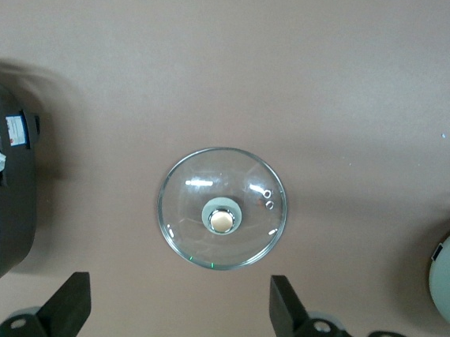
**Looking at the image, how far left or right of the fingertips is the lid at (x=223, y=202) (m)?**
0.050 to the right

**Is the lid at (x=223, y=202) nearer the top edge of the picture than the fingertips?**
yes

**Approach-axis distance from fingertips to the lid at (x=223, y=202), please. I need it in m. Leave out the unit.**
0.373

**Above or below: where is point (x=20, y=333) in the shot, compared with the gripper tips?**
below

